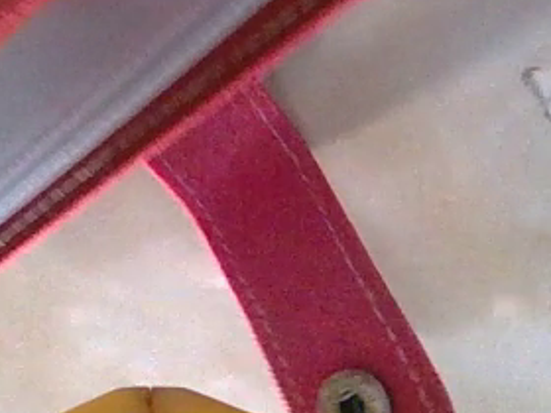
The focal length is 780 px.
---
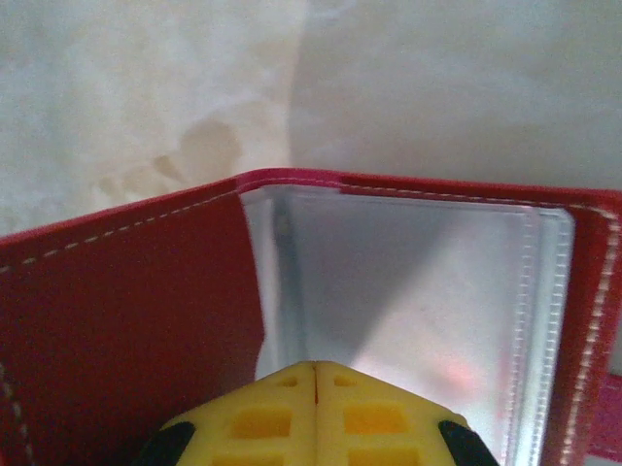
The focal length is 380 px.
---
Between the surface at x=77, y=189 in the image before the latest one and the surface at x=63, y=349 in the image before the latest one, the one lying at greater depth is the surface at x=63, y=349 in the image before the latest one.
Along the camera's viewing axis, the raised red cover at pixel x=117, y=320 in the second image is 6.3 centimetres out.
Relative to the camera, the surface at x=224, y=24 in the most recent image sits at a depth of 10.1 centimetres.
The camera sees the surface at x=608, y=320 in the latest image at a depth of 7.3 centimetres.
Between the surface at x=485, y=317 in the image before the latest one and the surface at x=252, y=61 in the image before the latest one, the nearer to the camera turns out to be the surface at x=252, y=61 in the image before the latest one.
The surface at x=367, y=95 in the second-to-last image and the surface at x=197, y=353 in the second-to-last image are 5.7 centimetres apart.
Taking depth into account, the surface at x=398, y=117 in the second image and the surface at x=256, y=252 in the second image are 4.9 centimetres apart.
